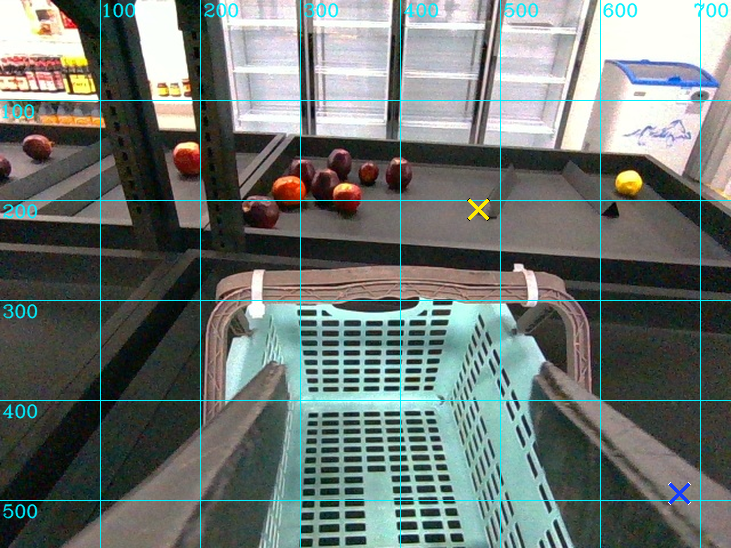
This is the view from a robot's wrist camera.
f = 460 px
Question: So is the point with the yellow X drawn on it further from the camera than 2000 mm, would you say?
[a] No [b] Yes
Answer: a

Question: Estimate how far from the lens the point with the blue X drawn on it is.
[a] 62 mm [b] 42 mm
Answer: a

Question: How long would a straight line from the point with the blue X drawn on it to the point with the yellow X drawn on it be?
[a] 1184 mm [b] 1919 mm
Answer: a

